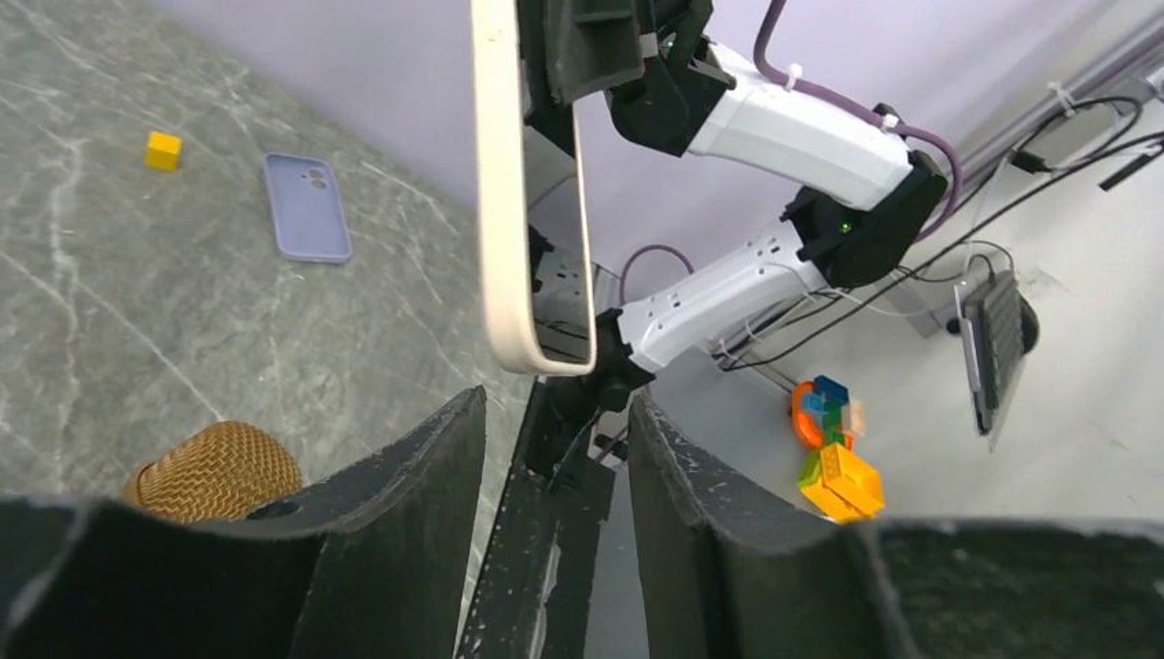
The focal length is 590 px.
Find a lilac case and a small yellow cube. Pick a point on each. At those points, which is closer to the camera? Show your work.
Lilac case: at (313, 239), depth: about 64.7 cm
Small yellow cube: at (164, 150), depth: about 57.6 cm
Comparison: 57.6 < 64.7
Closer: small yellow cube
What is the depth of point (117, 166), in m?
0.565
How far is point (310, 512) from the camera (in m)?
0.073
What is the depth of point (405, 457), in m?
0.098
